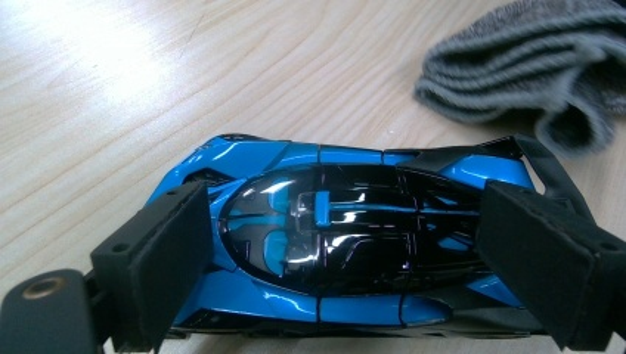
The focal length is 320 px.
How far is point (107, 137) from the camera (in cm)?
14.2
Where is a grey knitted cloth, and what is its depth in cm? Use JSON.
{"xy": [533, 64], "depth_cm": 13.9}
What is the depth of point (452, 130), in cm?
16.2
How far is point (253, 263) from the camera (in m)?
0.097
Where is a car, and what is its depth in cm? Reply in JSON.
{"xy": [346, 260], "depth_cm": 9.4}
